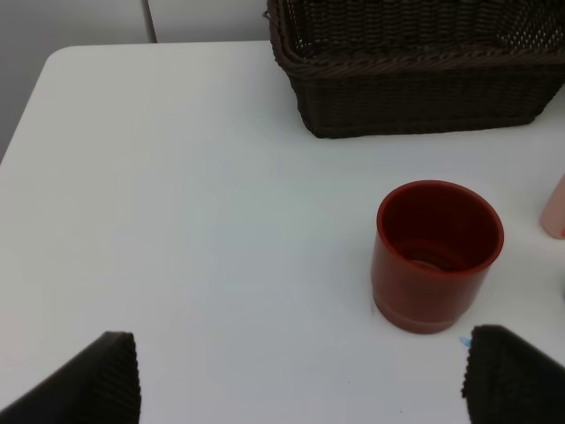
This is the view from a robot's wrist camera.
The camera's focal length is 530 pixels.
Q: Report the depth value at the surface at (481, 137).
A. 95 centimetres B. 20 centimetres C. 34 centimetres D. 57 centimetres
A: D
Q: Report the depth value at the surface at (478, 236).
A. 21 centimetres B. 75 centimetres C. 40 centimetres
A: C
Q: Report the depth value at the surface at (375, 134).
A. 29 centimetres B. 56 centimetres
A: B
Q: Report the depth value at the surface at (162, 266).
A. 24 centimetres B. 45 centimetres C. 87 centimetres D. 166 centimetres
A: B
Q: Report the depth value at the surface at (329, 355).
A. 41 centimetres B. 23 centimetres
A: A
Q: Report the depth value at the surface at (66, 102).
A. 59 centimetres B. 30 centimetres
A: A
